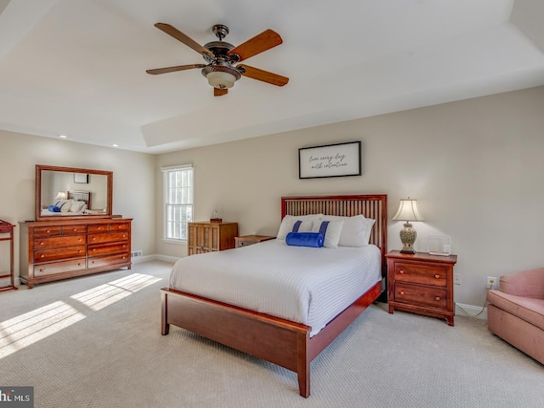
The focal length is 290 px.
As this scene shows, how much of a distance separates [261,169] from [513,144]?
3365mm

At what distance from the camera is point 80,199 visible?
523 centimetres

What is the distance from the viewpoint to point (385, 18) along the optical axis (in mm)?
2392

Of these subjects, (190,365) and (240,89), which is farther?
(240,89)

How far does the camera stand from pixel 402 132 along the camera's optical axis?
367cm

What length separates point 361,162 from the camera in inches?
157

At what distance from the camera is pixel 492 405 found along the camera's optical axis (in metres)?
1.83

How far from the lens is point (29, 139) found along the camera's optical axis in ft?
15.5

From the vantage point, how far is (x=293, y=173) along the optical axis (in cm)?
463

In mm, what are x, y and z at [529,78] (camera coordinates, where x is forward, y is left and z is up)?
(2760, -2450, 1193)

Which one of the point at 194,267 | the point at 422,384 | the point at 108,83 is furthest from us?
the point at 108,83

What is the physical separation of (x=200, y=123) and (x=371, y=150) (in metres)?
2.71

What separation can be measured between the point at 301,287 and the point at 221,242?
3.11 m

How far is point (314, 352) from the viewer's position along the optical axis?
205 cm

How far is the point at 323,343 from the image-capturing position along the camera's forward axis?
7.16 feet

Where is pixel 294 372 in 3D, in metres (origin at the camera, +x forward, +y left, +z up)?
(2.11, -0.17, -1.22)

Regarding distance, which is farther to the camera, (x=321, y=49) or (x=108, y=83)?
(x=108, y=83)

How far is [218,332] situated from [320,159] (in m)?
2.82

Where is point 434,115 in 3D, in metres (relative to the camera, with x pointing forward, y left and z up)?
(3.46, -1.94, 1.06)

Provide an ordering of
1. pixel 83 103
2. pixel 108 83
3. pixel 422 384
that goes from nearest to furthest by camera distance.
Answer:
pixel 422 384 < pixel 108 83 < pixel 83 103

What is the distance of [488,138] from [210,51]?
301cm

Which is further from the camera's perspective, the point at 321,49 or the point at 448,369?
the point at 321,49

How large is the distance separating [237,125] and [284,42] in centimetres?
184
